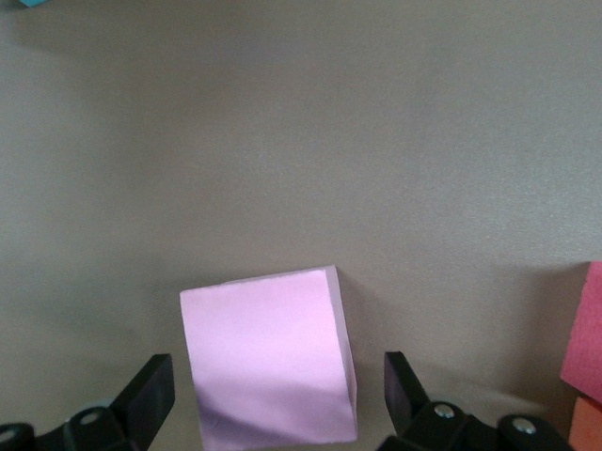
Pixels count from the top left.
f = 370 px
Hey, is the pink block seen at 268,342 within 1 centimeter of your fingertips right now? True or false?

false

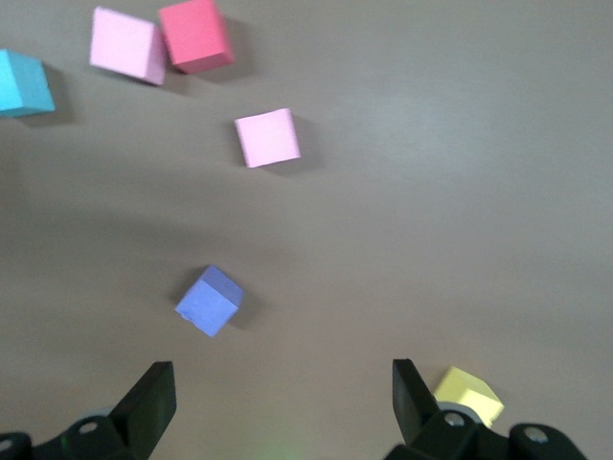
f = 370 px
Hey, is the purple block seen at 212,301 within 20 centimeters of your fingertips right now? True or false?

false

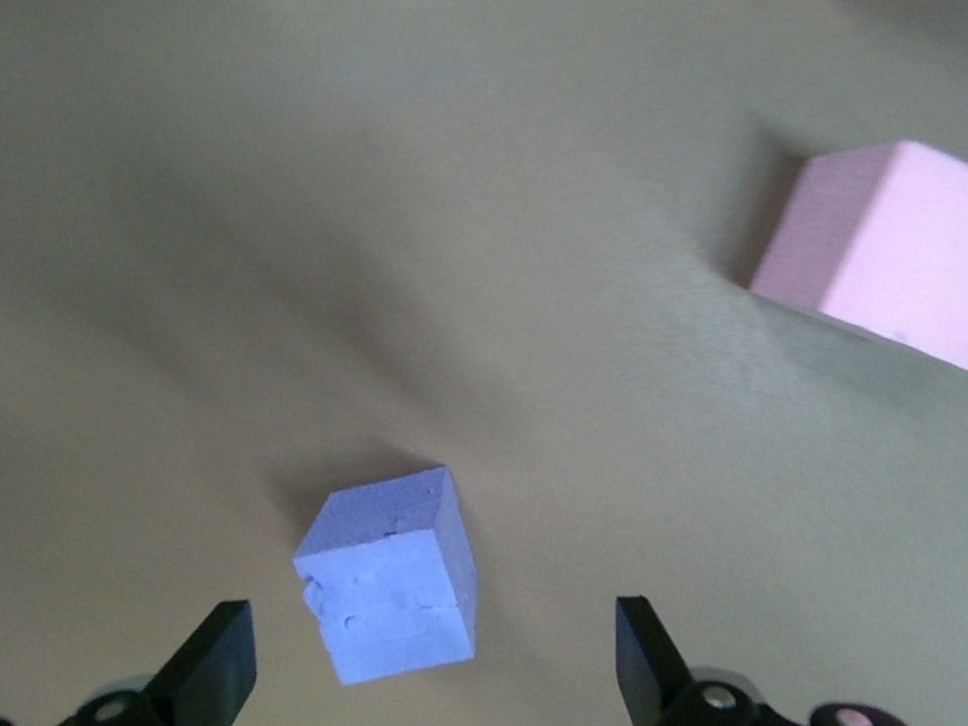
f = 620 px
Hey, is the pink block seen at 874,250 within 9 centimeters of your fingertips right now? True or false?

false

